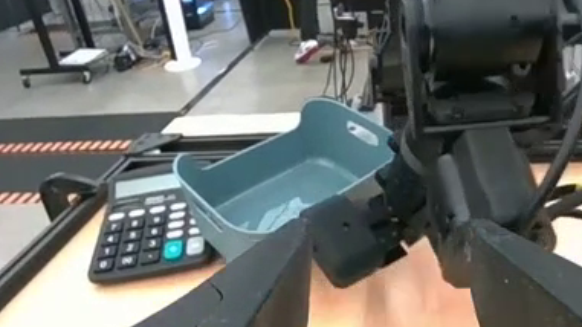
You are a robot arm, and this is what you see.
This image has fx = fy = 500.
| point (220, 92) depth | 3463 millimeters. |
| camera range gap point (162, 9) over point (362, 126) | 3594 millimeters. |
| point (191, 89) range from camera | 3598 millimeters. |
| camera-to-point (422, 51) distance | 237 millimeters. |
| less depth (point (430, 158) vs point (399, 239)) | Point (430, 158). |
